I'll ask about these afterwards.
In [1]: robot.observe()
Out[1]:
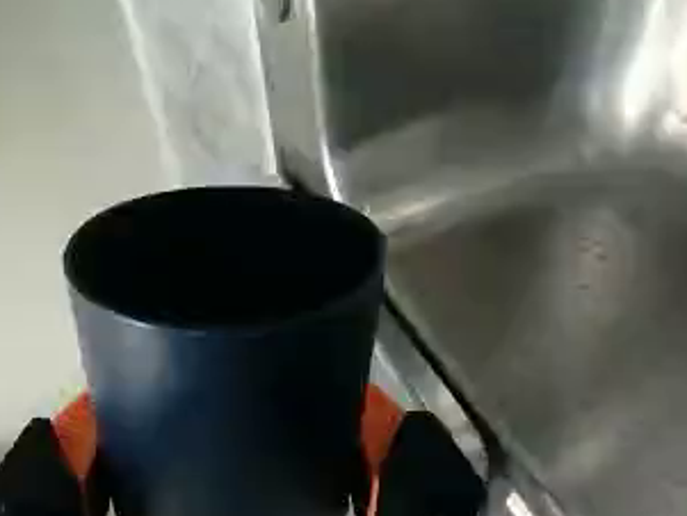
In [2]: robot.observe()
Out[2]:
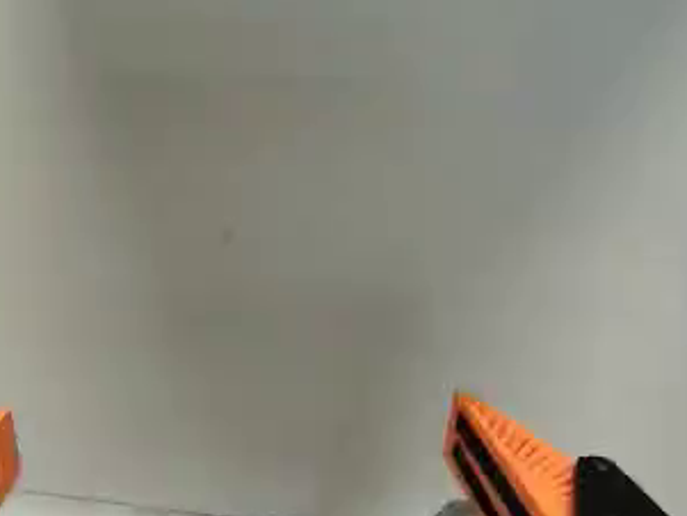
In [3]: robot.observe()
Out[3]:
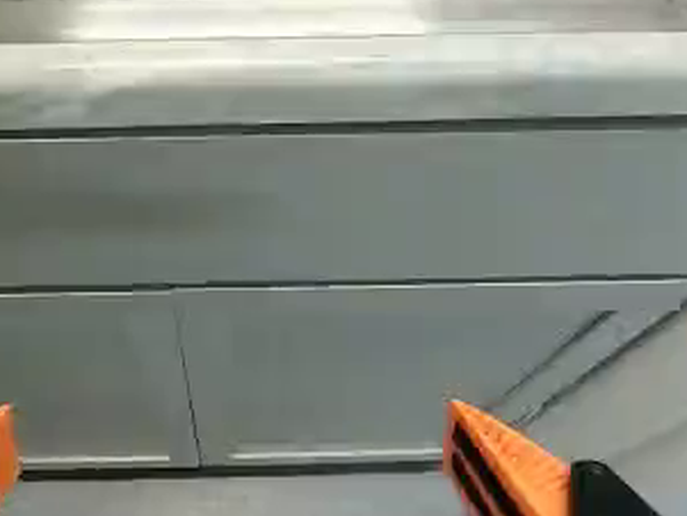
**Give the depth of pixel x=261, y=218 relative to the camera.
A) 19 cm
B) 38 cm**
B)

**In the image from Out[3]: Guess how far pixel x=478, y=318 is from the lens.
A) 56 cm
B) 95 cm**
A)

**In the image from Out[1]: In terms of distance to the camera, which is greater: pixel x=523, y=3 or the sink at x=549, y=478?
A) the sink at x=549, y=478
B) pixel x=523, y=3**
B)

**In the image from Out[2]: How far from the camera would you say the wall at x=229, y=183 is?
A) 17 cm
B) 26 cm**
B)

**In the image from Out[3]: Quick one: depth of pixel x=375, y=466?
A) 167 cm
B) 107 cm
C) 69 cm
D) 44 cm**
B)

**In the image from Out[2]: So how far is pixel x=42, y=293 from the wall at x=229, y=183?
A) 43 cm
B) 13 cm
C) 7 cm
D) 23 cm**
B)

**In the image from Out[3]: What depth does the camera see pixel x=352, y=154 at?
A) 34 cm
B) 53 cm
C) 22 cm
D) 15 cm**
A)

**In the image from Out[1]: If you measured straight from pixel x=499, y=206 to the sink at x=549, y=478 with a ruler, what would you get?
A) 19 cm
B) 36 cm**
A)

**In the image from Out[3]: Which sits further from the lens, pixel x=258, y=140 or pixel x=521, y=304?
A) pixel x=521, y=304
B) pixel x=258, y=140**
A)

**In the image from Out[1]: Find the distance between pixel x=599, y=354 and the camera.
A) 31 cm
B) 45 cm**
A)

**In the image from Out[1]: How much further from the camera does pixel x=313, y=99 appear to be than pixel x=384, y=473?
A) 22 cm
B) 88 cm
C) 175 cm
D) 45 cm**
A)

